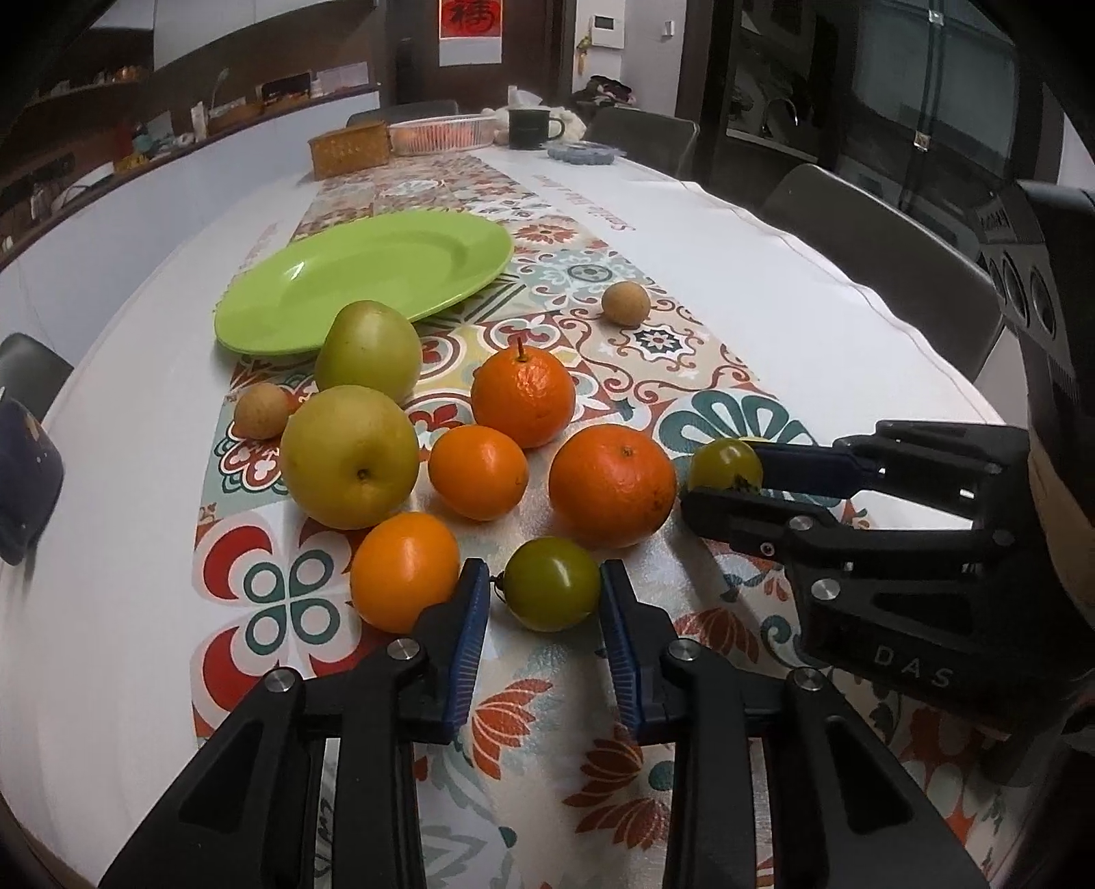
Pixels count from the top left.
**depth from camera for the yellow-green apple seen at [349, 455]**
11.7 cm

